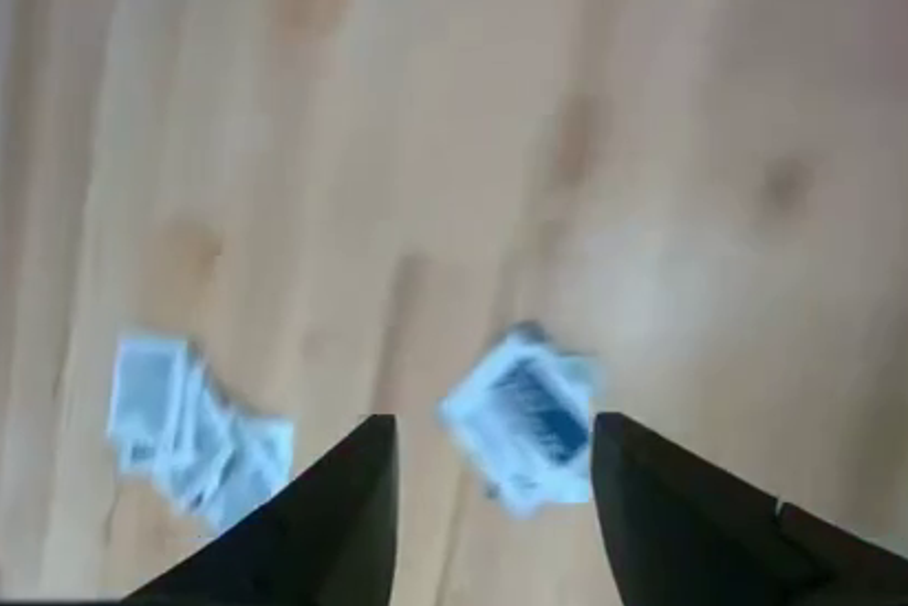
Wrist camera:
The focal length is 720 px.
Prompt: Not the length, the width: how wide is the lone packet? Roughly is fine.
Response: about 5 cm

